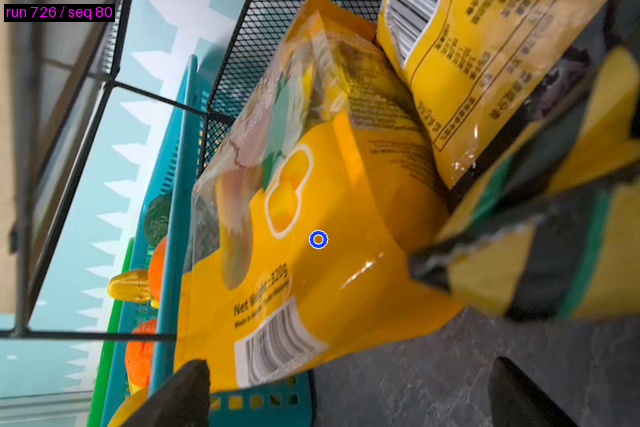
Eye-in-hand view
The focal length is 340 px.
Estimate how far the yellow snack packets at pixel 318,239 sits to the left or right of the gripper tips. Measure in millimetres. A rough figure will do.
8 millimeters left

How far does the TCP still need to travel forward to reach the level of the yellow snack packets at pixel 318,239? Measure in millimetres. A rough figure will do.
30 millimeters

